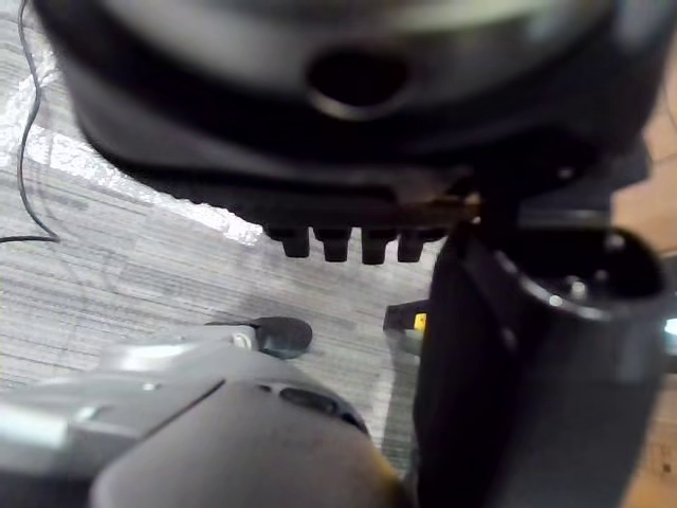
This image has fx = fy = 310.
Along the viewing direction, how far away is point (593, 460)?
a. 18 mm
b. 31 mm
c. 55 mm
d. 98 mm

c.

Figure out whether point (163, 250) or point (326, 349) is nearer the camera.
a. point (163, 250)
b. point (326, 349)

a.

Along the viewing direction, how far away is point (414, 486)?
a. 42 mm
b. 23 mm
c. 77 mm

c.

